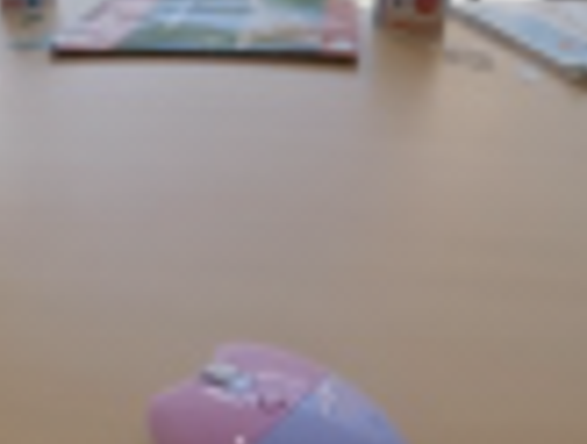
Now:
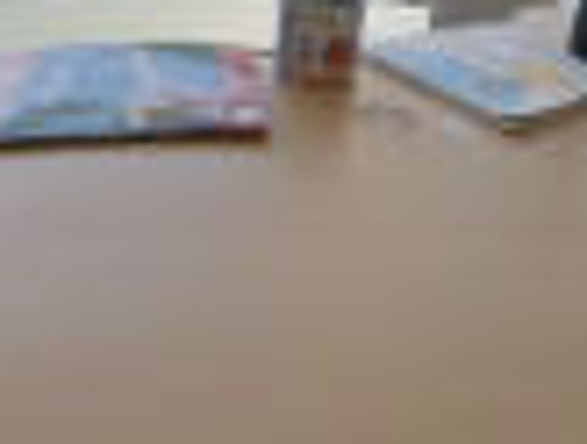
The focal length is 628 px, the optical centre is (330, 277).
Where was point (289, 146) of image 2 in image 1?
[379, 76]
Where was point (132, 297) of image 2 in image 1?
[217, 162]
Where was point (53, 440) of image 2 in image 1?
[131, 249]
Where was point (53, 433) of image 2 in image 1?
[132, 245]
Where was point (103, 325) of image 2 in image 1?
[189, 179]
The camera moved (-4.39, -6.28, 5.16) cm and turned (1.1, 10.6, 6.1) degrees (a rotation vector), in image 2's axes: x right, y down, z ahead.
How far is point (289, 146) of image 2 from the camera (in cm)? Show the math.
Same point in image 1: (379, 76)
Lens distortion: too large to triangulate
Depth by eye ≈ 44.9 cm
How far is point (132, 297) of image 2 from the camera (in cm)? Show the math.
Same point in image 1: (217, 162)
Lens distortion: too large to triangulate
Depth by eye ≈ 31.1 cm
